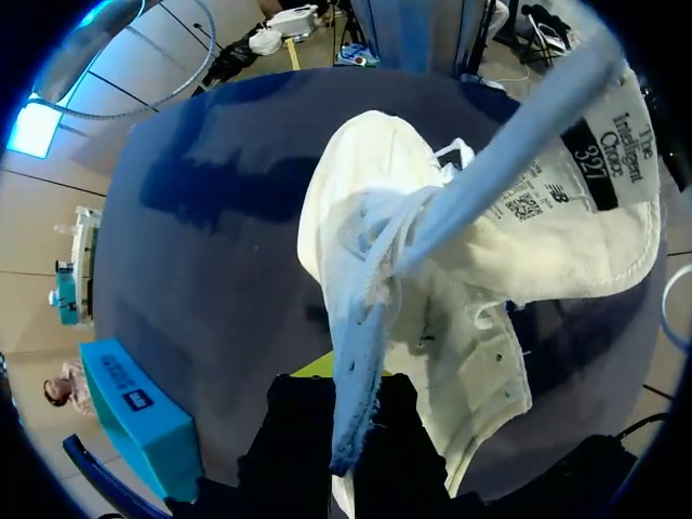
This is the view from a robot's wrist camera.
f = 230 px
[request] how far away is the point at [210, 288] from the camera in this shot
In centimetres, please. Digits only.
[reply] 28.0
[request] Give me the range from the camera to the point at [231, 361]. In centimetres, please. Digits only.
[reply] 26.7
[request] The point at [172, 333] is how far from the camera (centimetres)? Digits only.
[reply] 29.8
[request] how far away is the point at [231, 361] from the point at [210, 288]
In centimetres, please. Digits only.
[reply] 10.6
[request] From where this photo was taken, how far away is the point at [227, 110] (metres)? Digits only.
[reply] 0.301
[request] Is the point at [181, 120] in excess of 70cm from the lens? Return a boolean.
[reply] false
